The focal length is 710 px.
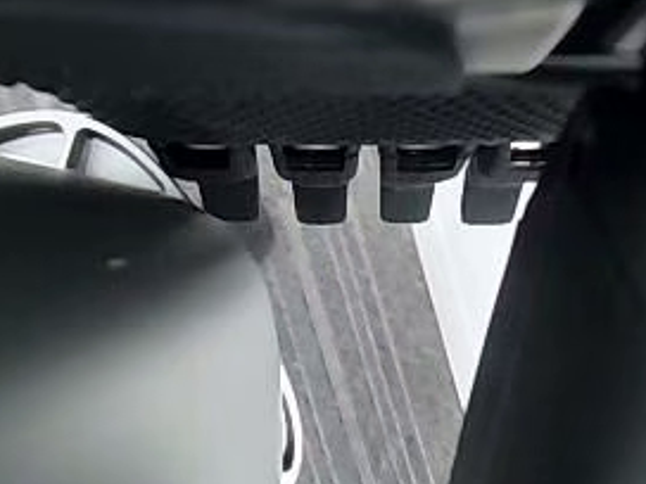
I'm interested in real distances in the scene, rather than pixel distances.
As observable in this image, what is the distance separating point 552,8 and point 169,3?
0.03 m

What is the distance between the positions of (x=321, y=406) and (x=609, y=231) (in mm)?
586

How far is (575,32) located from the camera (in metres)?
0.06

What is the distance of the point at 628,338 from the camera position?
4.8cm

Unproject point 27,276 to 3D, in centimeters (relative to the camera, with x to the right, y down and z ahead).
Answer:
(-3.2, 0.4, 7.8)

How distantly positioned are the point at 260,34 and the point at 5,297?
0.126 feet

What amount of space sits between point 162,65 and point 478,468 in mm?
48

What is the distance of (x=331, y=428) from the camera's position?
61.6 cm

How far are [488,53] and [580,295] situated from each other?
0.02 meters

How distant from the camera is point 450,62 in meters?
0.06

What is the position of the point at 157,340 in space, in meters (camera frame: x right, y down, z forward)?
(-0.019, 0.012, 0.083)

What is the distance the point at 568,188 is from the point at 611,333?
0.048ft

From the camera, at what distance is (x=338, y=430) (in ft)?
2.02

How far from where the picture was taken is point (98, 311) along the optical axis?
0.260 feet

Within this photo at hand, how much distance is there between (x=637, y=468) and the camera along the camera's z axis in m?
0.05

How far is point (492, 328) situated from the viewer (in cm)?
7.3

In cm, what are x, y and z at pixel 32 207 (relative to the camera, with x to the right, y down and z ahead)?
(-3.5, -0.4, 8.7)

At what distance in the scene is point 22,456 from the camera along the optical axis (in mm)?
66
